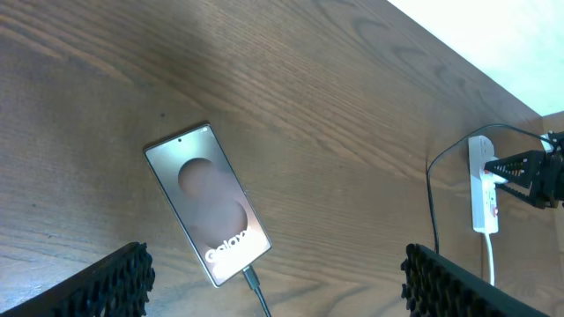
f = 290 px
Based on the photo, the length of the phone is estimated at 16.1 cm.
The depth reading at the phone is 30.4 cm.
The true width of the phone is 7.5 cm.
